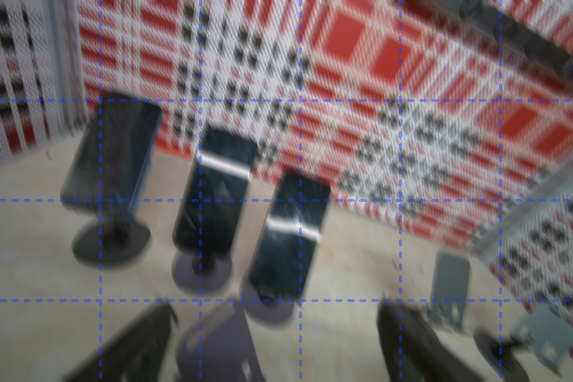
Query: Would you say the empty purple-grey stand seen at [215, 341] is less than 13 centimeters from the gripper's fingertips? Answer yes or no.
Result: Yes.
